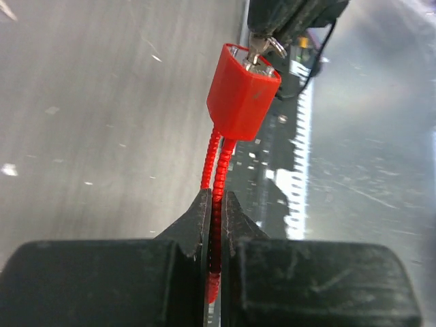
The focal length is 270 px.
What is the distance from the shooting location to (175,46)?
0.32 meters

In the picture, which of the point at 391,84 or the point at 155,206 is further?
the point at 391,84

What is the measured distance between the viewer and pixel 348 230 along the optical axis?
385 millimetres

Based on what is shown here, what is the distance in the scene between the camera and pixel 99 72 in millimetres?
275

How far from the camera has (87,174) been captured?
9.98 inches

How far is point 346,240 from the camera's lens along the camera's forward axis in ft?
1.24

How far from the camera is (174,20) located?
0.33m

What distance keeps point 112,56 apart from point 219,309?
0.969 feet

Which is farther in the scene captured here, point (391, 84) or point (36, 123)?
point (391, 84)

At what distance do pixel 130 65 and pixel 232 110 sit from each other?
0.23 metres

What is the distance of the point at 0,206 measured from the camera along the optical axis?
0.723 feet

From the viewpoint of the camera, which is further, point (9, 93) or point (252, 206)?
point (252, 206)

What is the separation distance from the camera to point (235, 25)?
366 millimetres

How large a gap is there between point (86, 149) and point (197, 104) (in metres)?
0.13

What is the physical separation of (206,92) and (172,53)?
0.06m

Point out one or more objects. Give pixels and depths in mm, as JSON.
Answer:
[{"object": "key", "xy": [258, 49], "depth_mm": 102}]

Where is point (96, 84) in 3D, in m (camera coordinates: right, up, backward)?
(-0.125, 0.082, -0.272)

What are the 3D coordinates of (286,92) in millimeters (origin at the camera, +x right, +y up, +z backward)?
(97, 103, -377)
